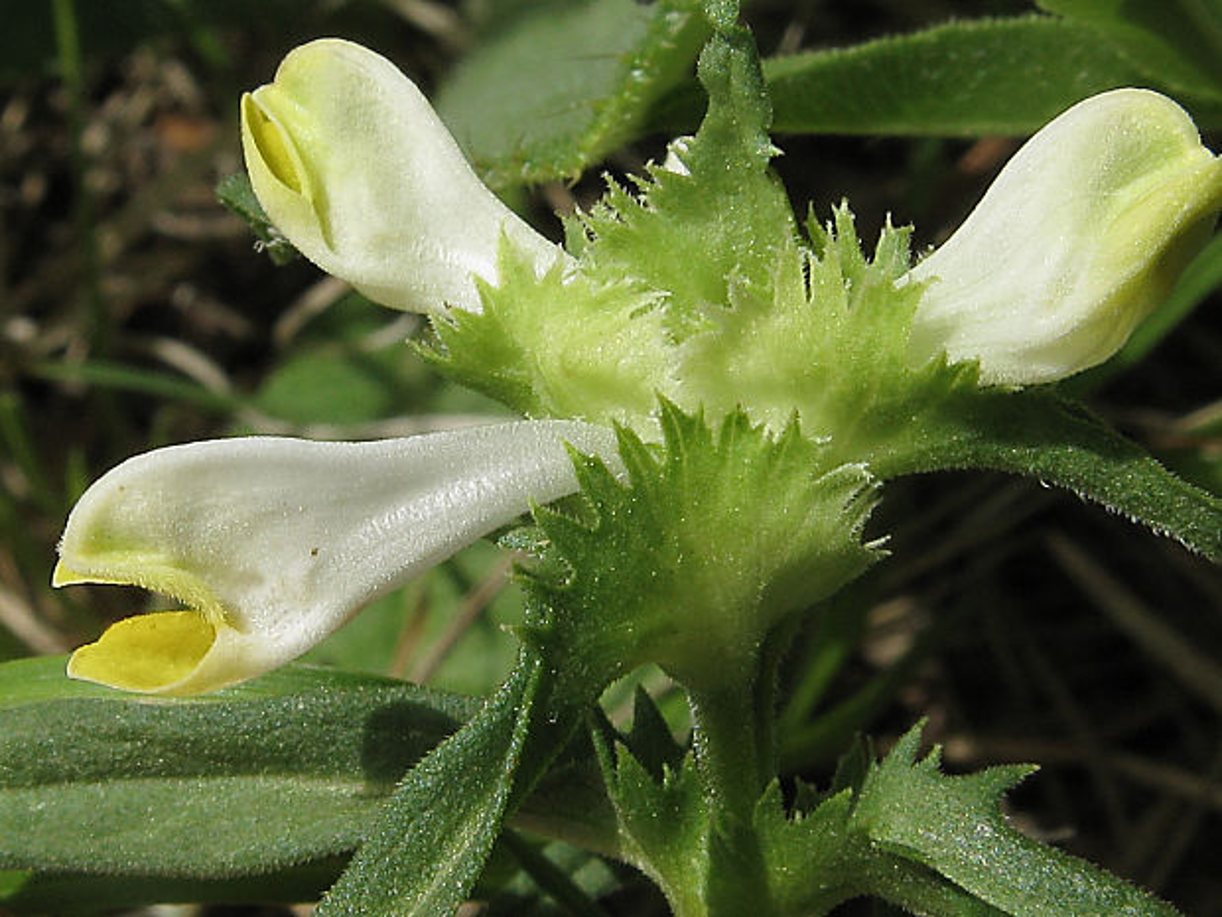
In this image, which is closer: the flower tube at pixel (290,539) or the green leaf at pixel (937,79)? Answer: Comparing the flower tube at pixel (290,539) with the green leaf at pixel (937,79), the nearer to the camera is the flower tube.
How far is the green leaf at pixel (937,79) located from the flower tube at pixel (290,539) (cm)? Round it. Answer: The flower tube at pixel (290,539) lies at a distance from the green leaf at pixel (937,79) of about 3 cm.
